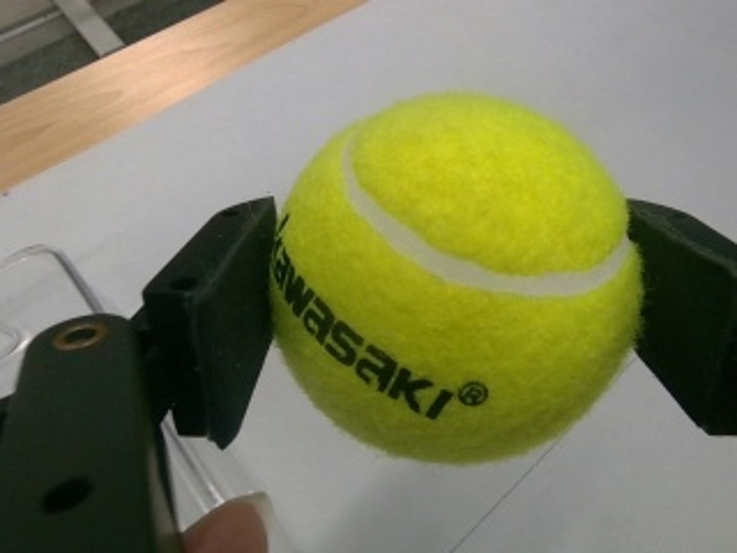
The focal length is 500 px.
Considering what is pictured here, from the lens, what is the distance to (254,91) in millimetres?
331

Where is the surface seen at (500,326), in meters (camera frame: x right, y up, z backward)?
(0.021, -0.008, -0.077)

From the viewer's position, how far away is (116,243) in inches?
10.98

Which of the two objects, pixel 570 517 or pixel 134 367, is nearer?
pixel 134 367

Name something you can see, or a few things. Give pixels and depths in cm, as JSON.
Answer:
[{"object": "tennis ball", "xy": [457, 277], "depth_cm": 7.8}]

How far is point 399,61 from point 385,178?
0.935 ft

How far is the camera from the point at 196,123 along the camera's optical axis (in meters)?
0.32

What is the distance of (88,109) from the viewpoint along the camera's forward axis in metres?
0.36

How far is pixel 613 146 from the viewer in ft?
0.97

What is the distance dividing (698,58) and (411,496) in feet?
1.15

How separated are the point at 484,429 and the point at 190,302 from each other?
51 mm

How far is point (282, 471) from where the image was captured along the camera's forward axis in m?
0.22

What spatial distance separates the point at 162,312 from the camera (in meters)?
0.08

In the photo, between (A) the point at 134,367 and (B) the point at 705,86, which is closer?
(A) the point at 134,367

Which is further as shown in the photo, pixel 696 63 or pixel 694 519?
pixel 696 63

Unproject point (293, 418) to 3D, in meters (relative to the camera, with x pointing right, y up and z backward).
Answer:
(-0.033, -0.063, -0.228)

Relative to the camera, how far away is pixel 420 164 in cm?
8.5

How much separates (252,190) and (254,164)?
0.02 metres
